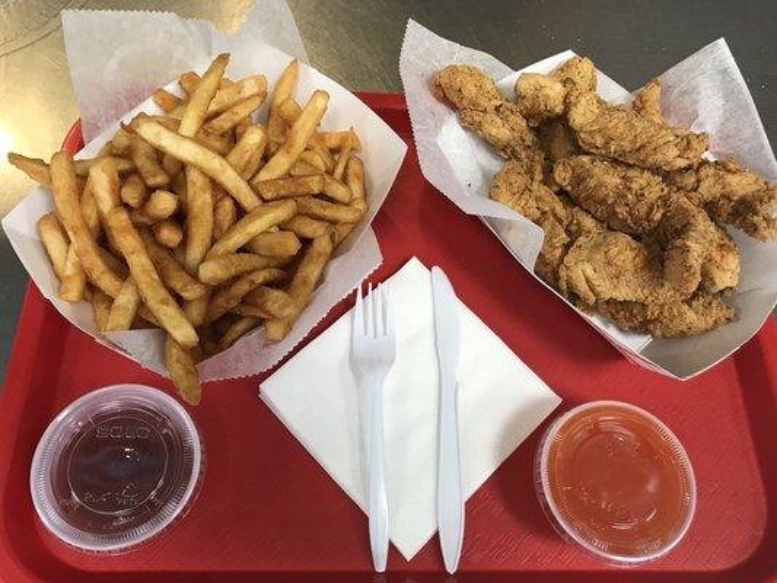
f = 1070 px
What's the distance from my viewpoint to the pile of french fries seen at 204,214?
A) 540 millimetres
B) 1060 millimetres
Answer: A) 540 millimetres
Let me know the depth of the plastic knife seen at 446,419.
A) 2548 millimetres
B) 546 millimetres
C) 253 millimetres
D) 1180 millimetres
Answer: B) 546 millimetres
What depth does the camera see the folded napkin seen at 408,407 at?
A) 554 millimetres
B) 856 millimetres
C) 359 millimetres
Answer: A) 554 millimetres
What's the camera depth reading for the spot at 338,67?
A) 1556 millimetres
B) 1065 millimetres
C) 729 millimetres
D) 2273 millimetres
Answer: C) 729 millimetres
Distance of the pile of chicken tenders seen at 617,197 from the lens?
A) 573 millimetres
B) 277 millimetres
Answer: A) 573 millimetres
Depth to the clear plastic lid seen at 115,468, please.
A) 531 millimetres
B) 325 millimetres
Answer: A) 531 millimetres
